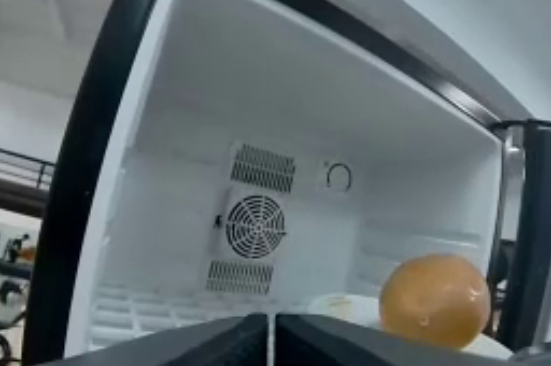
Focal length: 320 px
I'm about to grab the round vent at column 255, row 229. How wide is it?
8.0 centimetres wide.
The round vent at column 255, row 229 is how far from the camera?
Its depth is about 40.4 centimetres.
